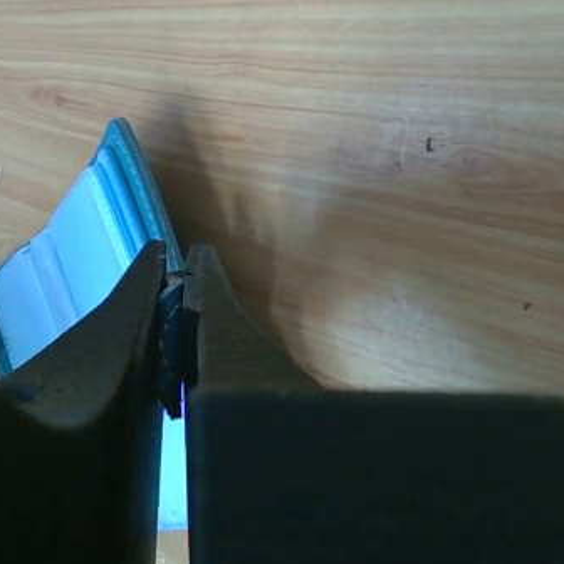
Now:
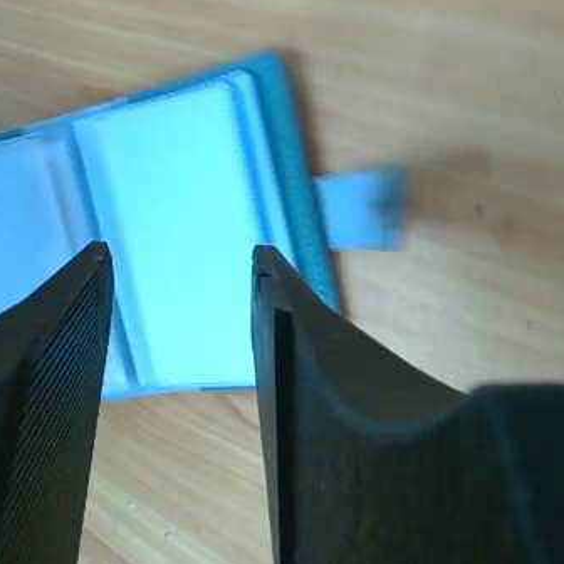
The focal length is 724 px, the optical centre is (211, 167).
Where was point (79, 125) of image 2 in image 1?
moved
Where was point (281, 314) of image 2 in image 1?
on the gripper
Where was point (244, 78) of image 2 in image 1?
moved
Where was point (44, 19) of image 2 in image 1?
out of view
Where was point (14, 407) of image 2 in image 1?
on the gripper
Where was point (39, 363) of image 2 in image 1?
on the gripper
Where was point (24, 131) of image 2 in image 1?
moved
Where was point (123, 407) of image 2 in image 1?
hidden
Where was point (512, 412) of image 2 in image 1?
on the gripper
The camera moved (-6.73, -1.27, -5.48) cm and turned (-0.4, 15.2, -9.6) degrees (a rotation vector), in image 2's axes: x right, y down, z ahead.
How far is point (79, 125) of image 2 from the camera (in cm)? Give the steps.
Match in image 1: it moved, so can't triangulate
Depth by eye ≈ 25.0 cm
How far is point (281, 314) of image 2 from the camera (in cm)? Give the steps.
Match in image 1: it moves with the camera, so can't triangulate
Depth by eye ≈ 10.3 cm
